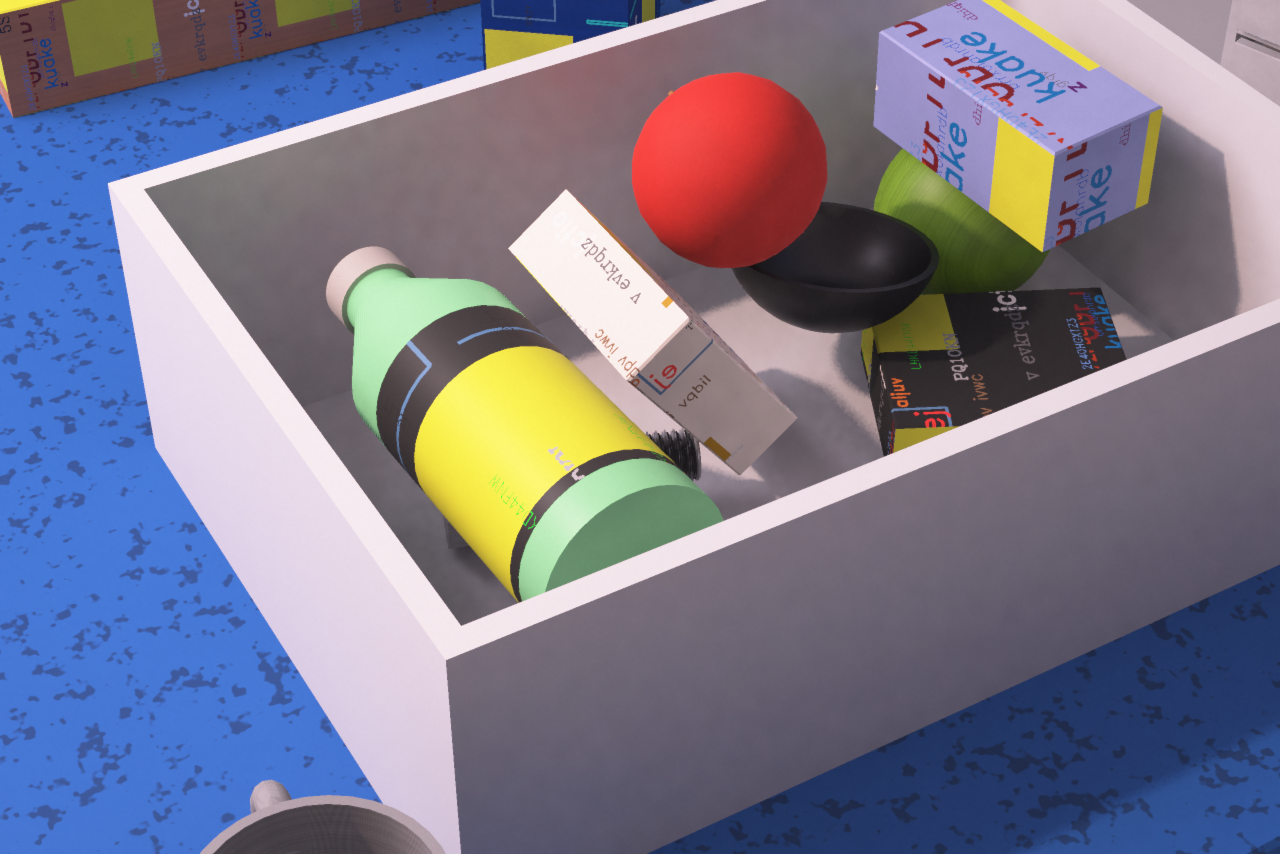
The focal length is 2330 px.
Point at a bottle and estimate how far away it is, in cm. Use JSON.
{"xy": [505, 428], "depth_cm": 70.7}
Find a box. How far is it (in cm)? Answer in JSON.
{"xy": [1016, 119], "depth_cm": 83.2}
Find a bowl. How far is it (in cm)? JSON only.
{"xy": [845, 263], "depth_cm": 90.3}
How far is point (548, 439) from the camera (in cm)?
69.8
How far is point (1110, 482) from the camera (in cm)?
74.3
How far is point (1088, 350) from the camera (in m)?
0.87
